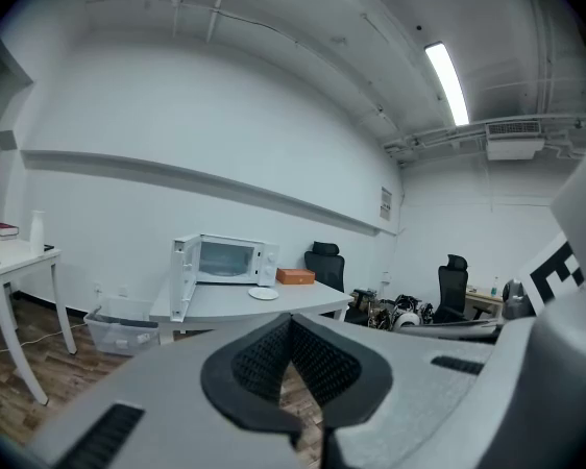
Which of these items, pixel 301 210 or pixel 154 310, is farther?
pixel 301 210

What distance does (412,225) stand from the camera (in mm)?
2804

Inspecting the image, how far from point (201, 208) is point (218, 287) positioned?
0.872 meters

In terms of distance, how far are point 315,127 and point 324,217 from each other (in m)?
1.159

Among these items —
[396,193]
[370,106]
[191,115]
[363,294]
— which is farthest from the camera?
[396,193]

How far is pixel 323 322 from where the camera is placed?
3.60 inches

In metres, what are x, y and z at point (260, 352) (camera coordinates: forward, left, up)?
(0.071, 0.018, -0.064)

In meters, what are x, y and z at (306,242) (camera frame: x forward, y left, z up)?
(1.918, -0.159, -0.095)

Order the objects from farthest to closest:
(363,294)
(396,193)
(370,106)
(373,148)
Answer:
(396,193) → (373,148) → (370,106) → (363,294)

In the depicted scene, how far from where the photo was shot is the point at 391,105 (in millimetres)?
1769

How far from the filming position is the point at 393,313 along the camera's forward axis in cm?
178.5

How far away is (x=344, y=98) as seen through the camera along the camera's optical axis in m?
1.827

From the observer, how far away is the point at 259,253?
2.855ft

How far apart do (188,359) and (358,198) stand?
2.461m

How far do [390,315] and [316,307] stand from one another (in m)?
1.400

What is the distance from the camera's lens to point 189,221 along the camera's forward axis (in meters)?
1.242

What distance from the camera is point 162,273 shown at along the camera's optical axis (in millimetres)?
1123

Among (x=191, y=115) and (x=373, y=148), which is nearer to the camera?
(x=191, y=115)

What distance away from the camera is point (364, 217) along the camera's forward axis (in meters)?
2.321

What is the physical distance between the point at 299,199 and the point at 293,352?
164.6 centimetres

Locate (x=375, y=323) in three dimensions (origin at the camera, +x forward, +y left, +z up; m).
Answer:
(1.621, -1.004, -1.070)

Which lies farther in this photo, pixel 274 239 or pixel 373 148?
pixel 373 148

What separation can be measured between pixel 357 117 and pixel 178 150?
2552 mm
